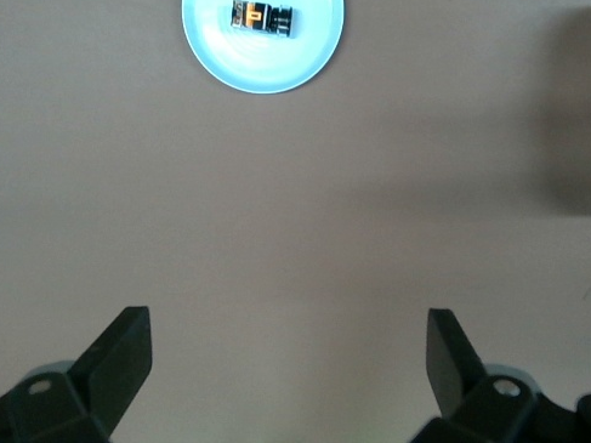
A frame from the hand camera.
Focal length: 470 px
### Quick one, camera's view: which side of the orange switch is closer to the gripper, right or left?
right

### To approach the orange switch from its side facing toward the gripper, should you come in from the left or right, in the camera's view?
right

